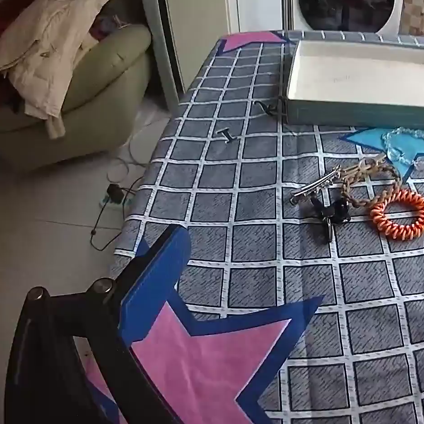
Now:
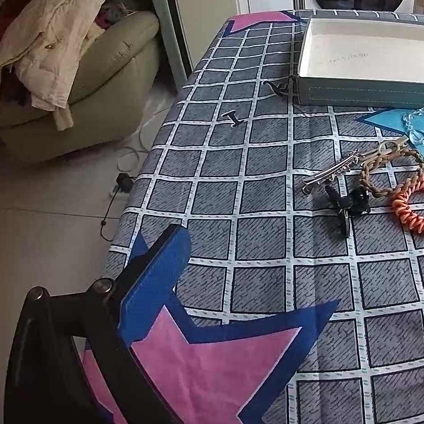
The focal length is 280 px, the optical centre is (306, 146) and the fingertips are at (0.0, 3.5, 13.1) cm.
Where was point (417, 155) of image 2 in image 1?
[394, 170]
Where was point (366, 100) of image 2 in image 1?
[348, 120]
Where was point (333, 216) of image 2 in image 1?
[317, 223]
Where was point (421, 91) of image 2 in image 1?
[400, 112]
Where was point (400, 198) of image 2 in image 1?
[377, 208]
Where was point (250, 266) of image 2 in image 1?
[245, 267]
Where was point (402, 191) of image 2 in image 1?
[379, 202]
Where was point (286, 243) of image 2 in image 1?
[276, 246]
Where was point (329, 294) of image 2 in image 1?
[314, 291]
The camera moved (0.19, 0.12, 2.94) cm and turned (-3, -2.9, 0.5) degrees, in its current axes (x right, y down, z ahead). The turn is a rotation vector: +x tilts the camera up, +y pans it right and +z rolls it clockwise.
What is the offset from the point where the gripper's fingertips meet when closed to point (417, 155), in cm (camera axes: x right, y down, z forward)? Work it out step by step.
Same point in image 1: (394, 170)
Lens distortion: small
Without the rotation = (394, 170) rotated by (3, 2.9, -0.5) degrees = (410, 155)
Disparity in x = 410 − 417 = -7 px, too small to triangulate
Depth by eye ≈ 22.5 cm
Right of the camera ≈ 9.5 cm
Down from the camera ≈ 0.8 cm
Offset = (right, down, depth) − fingertips = (9.5, 0.8, 22.5) − (0.0, 3.5, 13.1) = (9.5, -2.7, 9.4) cm
Would the fingertips close on that exact spot? no
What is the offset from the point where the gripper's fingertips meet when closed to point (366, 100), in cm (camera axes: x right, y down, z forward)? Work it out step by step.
Same point in image 1: (348, 120)
Lens distortion: small
Without the rotation = (348, 120) rotated by (3, 2.9, -0.5) degrees = (363, 104)
Disparity in y = 104 − 100 = 4 px, too small to triangulate
Depth by eye ≈ 28.7 cm
Right of the camera ≈ 6.3 cm
Down from the camera ≈ -4.8 cm
Offset = (right, down, depth) − fingertips = (6.3, -4.8, 28.7) − (0.0, 3.5, 13.1) = (6.3, -8.3, 15.6) cm
Would the fingertips close on that exact spot? no
